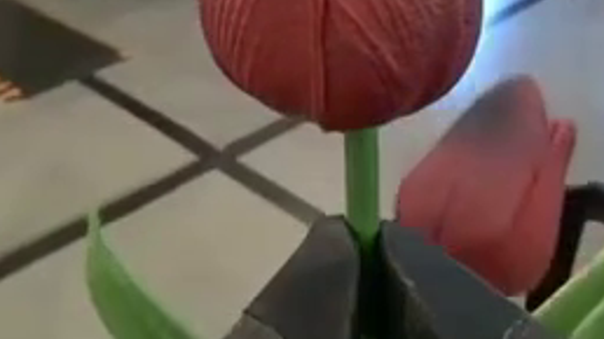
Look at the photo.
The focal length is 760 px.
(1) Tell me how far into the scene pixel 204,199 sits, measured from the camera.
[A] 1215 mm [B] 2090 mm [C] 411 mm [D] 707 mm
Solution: B
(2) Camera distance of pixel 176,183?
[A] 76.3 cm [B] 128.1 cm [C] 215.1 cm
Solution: C
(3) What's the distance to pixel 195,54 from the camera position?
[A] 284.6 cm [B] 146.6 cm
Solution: A
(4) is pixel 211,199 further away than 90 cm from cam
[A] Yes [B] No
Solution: A
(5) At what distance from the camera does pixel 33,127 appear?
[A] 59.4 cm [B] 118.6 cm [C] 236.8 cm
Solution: C
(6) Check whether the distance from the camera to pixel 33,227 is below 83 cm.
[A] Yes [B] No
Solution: B
